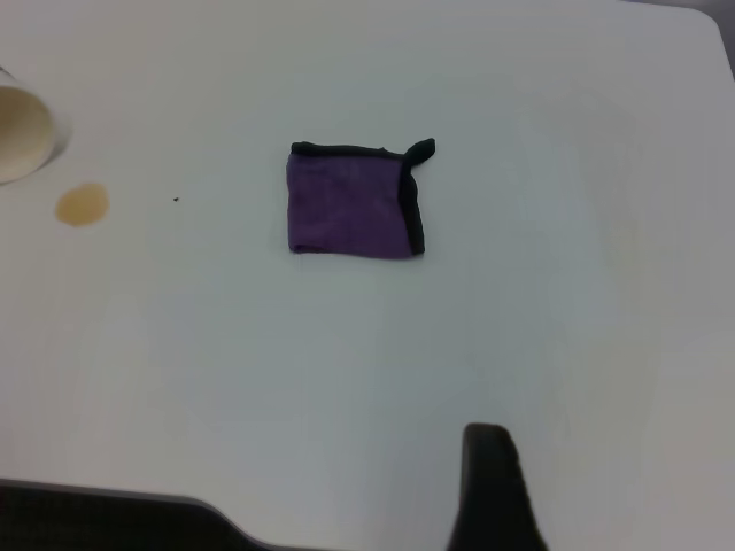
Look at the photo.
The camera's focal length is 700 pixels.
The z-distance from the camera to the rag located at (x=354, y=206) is 23 inches.
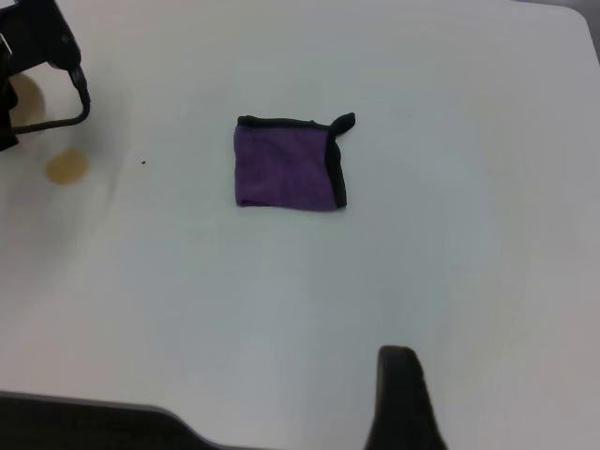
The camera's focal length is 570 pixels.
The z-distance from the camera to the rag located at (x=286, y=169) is 23 inches.
